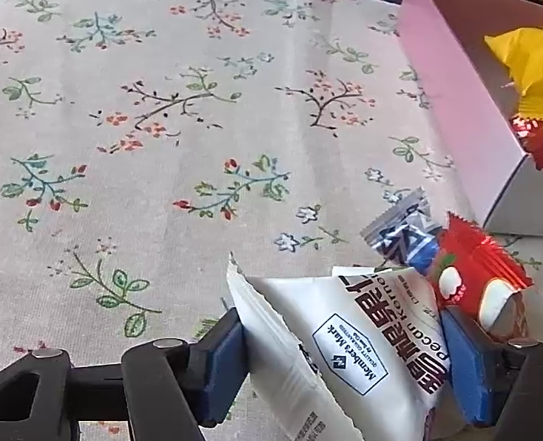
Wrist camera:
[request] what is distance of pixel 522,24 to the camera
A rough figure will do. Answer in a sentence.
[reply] The distance from the camera to pixel 522,24 is 0.36m.
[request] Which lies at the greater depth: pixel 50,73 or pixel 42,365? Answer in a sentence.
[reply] Comparing pixel 50,73 with pixel 42,365, the object at greater depth is pixel 50,73.
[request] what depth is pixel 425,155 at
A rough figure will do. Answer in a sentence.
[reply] Judging by eye, pixel 425,155 is 0.27m from the camera.
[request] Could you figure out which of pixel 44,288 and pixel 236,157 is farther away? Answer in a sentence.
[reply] Given pixel 44,288 and pixel 236,157, the farther one from the lens is pixel 236,157.
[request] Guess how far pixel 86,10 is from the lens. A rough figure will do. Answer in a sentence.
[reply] The range from the camera to pixel 86,10 is 0.31m.
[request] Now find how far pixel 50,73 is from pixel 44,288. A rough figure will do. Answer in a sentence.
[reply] The distance of pixel 44,288 from pixel 50,73 is about 0.13m.
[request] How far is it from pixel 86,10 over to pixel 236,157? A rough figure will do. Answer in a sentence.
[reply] The distance from pixel 86,10 to pixel 236,157 is 0.15m.
